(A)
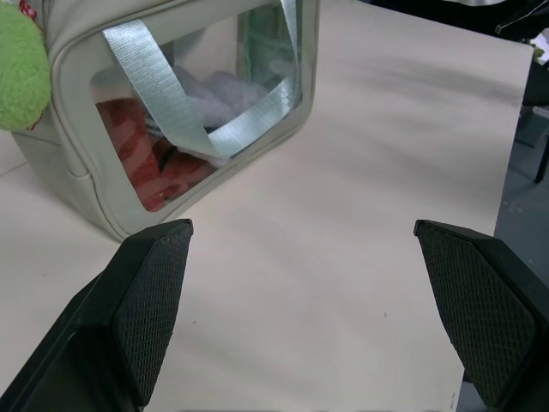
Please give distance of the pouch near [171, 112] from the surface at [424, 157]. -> 26.6 cm
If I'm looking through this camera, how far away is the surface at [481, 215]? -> 29.9 cm
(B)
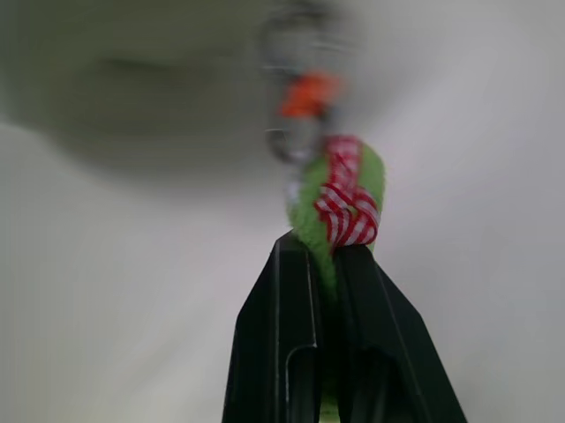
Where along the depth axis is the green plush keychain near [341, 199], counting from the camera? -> 7.5 cm
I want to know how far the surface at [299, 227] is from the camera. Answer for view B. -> 7.8 cm
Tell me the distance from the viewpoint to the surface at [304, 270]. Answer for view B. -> 6.9 cm
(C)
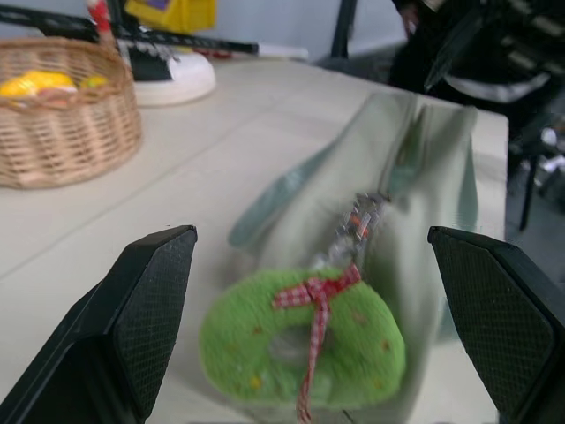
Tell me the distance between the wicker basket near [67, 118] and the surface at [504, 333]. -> 37.8 cm
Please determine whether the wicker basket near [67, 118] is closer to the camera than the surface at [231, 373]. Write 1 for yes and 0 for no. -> 0
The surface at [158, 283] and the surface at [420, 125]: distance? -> 21.3 cm
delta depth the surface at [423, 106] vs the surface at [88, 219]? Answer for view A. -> 18.9 cm
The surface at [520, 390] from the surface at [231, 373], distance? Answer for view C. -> 10.7 cm
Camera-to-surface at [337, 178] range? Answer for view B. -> 7.6 cm
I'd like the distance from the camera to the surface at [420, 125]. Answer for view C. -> 23.3 cm
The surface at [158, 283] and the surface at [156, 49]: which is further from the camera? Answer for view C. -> the surface at [156, 49]
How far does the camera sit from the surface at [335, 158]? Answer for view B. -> 7.8 cm
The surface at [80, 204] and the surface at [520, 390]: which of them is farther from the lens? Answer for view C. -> the surface at [80, 204]
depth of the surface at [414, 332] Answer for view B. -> 6.2 cm
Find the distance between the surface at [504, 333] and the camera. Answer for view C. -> 6.9 cm
